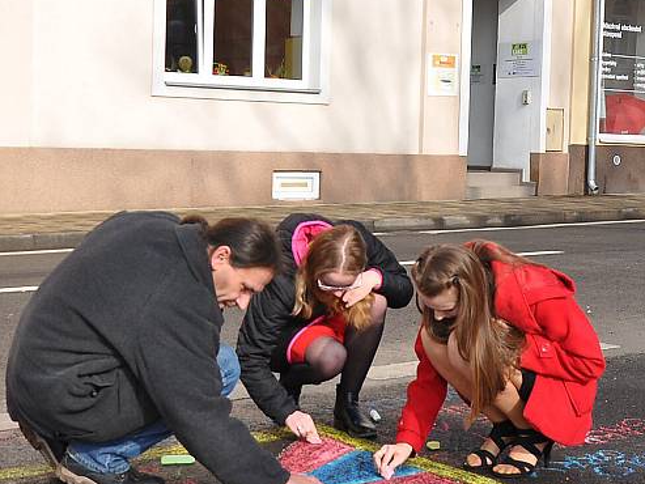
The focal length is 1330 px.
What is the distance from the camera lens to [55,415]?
4.23 meters

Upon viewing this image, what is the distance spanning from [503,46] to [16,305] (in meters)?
13.5

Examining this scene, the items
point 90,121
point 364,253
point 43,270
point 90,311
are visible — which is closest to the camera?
point 90,311

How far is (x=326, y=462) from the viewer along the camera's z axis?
5160mm

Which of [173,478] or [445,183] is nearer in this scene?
[173,478]

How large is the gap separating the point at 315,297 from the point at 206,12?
1199 cm

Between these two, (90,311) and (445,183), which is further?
(445,183)

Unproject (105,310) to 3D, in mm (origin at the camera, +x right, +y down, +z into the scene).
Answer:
(-645, 204, 3938)

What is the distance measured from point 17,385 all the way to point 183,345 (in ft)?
2.35

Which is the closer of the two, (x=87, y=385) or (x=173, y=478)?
(x=87, y=385)

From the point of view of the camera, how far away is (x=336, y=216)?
15.4m

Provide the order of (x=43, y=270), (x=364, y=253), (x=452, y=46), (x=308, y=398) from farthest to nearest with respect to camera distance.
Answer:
(x=452, y=46)
(x=43, y=270)
(x=308, y=398)
(x=364, y=253)

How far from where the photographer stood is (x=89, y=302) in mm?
3976

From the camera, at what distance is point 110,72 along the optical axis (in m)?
15.5

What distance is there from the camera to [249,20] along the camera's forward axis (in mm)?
17101

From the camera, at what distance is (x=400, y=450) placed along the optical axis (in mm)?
4895

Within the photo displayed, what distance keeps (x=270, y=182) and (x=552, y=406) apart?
1229 centimetres

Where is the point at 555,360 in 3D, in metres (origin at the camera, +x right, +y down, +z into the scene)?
(0.84, 0.43, 4.83)

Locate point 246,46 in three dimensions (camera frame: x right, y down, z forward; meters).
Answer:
(-0.98, -2.52, 17.09)

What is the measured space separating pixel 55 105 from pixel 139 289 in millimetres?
11624

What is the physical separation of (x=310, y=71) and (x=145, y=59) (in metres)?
2.66

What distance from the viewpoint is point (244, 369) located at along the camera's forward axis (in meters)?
5.06

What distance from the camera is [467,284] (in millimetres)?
4524
